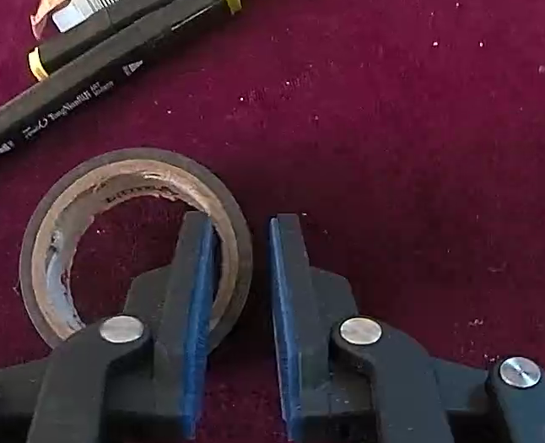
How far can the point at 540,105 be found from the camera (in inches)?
5.25

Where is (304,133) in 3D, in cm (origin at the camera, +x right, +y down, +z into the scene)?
(0.9, -2.5, 14.9)

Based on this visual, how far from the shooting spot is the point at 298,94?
155 mm

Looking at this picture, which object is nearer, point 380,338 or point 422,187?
point 380,338

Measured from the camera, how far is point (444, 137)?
13.8 centimetres

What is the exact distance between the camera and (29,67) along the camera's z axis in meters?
0.192

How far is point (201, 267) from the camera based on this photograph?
0.098 metres

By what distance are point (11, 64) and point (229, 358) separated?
158mm

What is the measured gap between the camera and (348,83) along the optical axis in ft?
0.500

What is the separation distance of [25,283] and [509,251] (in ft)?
0.389

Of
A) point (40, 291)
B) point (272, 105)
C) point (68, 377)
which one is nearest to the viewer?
point (68, 377)

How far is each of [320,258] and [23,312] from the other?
0.090 metres

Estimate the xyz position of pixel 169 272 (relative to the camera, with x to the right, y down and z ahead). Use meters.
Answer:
(-0.020, 0.010, 0.099)

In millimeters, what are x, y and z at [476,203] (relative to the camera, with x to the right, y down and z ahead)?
(53, -3, 128)

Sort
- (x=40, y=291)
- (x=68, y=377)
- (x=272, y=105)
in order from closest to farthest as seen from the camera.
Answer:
1. (x=68, y=377)
2. (x=40, y=291)
3. (x=272, y=105)

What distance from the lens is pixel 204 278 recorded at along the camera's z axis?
0.319ft

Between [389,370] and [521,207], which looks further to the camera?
[521,207]

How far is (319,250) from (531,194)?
5.8 centimetres

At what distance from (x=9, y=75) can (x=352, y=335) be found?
18.2 cm

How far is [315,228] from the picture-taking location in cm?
13.7

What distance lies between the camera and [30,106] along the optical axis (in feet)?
0.541

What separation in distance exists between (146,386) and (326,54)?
120mm

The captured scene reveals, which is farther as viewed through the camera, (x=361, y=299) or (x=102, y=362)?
(x=361, y=299)
